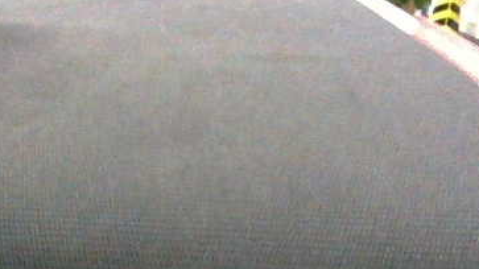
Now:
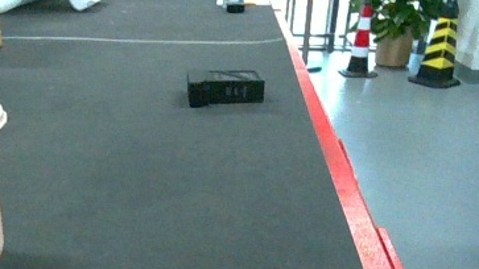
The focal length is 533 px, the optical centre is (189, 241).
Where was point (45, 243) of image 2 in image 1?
[0, 19]
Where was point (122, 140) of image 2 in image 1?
out of view
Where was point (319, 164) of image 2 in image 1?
out of view
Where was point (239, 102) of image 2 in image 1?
out of view
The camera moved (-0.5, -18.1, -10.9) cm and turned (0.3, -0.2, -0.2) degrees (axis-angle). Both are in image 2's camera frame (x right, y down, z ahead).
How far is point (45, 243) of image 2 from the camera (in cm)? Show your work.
Match in image 1: (0, 19)
Lens distortion: small
With the camera's turn undone = (0, 19) rotated by (-0.3, 0.2, 0.2) degrees = (3, 22)
Disparity in y = 22 - 243 = -221 px
Pixels from centre = 22 - 241 = -219 px
Depth = (focal length * move down - pixels from centre * move ahead) / disparity = (533 * (-18.1) - (-219) * (-10.9)) / (-221) = (-9647.3 - 2387.1) / (-221) = -12034.4 / (-221) = 54.5 cm
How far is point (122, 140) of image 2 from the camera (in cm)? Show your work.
Match in image 1: out of view, so can't triangulate
Depth by eye ≈ 79.8 cm
